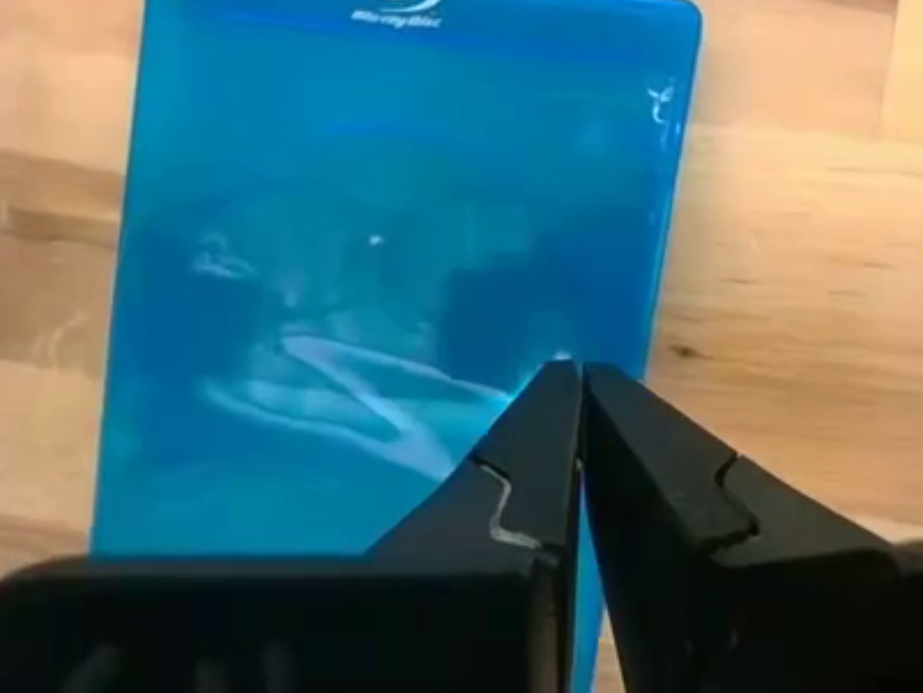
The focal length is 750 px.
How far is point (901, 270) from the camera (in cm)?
17.3
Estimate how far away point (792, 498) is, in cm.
6.6
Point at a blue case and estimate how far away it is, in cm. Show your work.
Location: (392, 235)
Opposite edges: (120, 246), (656, 301)
Apparent size = sqrt((656 - 120)**2 + (301 - 246)**2) = 539 px
Actual size ~ 13.7 cm
Depth = focal length * actual size / apparent size = 750 * 13.7 / 539 = 19.1 cm
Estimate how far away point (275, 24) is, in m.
0.18
